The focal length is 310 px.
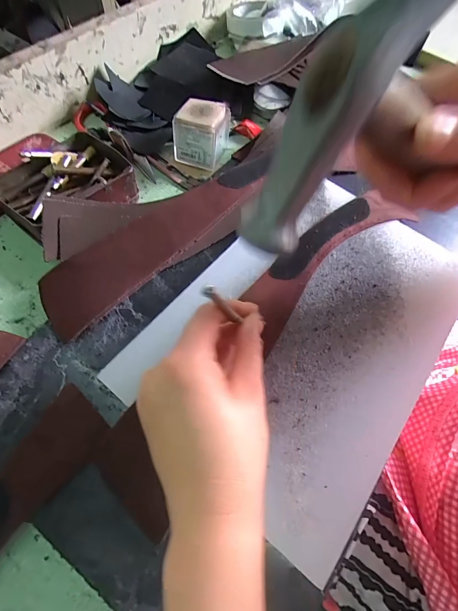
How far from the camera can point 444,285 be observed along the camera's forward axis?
294mm

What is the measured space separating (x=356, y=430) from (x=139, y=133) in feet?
1.363

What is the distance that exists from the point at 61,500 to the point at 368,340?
0.259 m

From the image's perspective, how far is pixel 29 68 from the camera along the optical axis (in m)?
0.360

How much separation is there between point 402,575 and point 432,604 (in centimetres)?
2.7

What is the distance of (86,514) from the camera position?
217 mm

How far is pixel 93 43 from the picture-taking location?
39.4 cm

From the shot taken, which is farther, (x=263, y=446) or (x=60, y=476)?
(x=60, y=476)

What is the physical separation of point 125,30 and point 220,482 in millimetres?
532

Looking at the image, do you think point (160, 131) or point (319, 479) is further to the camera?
point (160, 131)

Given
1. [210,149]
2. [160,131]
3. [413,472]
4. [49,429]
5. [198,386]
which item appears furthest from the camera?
[160,131]

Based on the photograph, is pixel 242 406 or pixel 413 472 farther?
pixel 413 472

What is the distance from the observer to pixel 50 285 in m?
0.288

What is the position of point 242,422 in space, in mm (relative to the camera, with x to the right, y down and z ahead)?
(7, 61, 163)

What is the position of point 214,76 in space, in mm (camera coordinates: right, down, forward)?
(-21, -317, 434)

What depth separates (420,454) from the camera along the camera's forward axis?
32.9cm

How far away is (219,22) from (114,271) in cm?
47.6

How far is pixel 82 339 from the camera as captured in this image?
0.273 metres

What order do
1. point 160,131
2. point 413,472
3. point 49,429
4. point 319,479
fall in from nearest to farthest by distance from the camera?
point 319,479 < point 49,429 < point 413,472 < point 160,131

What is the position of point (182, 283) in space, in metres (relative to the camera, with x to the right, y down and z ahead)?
(-0.045, -0.021, 0.305)

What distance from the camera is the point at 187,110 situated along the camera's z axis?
0.362 metres

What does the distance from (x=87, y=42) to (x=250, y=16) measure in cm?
26.6

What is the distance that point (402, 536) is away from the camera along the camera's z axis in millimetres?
307
